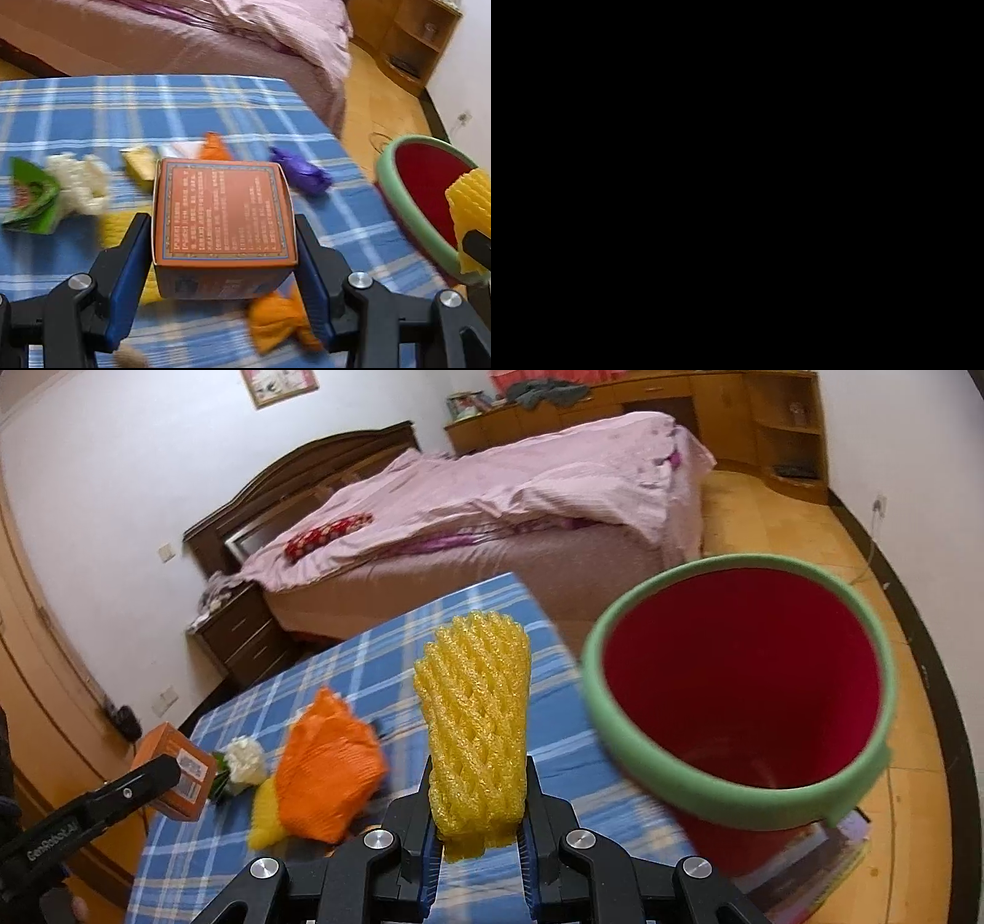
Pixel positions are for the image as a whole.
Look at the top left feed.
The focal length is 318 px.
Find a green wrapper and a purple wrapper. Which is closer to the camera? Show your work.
Green wrapper: at (33, 200), depth ≈ 22.0 cm
Purple wrapper: at (303, 171), depth ≈ 31.5 cm
Depths: 22.0 < 31.5
Answer: green wrapper
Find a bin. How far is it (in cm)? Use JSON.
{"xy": [419, 191], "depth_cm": 46.3}
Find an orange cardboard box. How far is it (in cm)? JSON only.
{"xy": [223, 211], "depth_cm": 10.8}
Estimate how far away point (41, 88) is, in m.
0.36
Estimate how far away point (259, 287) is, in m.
0.11
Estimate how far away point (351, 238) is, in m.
0.28
